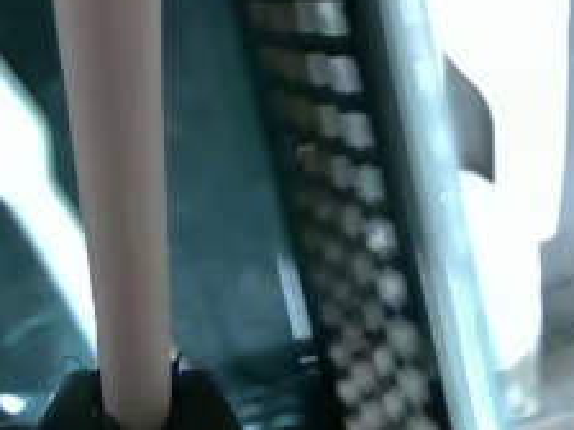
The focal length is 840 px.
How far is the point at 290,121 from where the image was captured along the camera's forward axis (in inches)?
8.70

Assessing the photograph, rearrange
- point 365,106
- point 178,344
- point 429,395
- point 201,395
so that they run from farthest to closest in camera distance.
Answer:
point 178,344
point 429,395
point 365,106
point 201,395

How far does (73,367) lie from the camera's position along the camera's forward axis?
0.244m

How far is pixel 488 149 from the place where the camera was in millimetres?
266

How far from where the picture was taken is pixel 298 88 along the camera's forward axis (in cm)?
20.5

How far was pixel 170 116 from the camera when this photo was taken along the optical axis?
23.3 centimetres

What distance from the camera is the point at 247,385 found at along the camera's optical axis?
25.9 centimetres

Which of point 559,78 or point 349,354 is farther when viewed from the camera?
point 559,78

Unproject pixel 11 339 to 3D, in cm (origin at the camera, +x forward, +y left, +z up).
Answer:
(23.6, 8.0, -3.6)

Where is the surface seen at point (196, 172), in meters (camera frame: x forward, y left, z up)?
(0.240, 0.027, 0.012)

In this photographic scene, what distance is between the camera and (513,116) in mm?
265

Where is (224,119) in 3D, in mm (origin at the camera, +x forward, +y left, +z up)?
(238, 18, 28)

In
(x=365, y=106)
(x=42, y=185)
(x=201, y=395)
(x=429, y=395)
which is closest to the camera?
(x=201, y=395)

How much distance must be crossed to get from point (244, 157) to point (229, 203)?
0.014m

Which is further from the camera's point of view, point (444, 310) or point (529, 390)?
point (529, 390)

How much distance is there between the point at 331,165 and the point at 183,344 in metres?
0.082

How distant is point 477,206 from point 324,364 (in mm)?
67

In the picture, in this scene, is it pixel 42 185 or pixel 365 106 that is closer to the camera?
pixel 365 106

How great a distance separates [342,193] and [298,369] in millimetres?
81

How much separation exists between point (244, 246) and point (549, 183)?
97 mm

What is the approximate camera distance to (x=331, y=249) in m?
0.223

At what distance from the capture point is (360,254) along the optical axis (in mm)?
203
